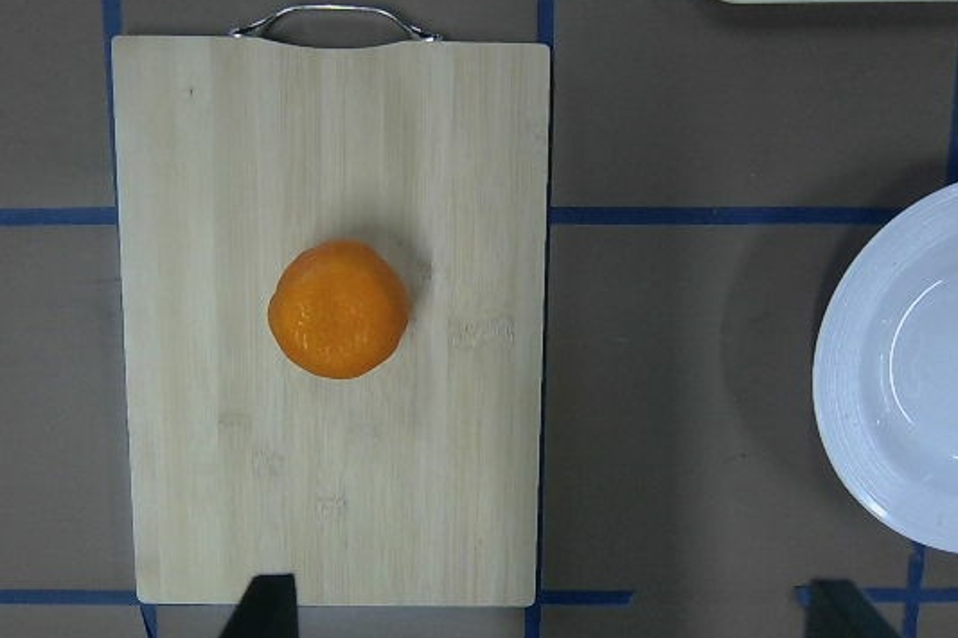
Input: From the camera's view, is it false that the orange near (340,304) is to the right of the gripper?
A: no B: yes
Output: B
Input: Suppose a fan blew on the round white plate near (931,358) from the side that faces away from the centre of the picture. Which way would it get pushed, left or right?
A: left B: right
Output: A
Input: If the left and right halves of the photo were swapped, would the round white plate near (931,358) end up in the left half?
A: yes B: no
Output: A
